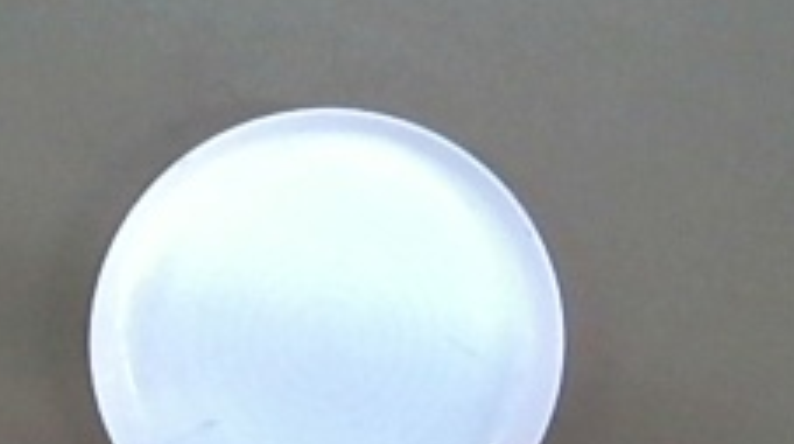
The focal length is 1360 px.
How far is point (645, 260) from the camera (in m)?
0.543
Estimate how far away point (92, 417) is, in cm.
55.5
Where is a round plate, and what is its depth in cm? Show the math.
Pixel: (330, 340)
Endpoints: (92, 340), (561, 340)
Size in the image = 561 - 92 = 469 px
True size ≈ 18.5 cm
Distance = focal length × true size / size in the image = 1360 × 18.5 / 469 = 53.6 cm
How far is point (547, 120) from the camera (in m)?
0.533
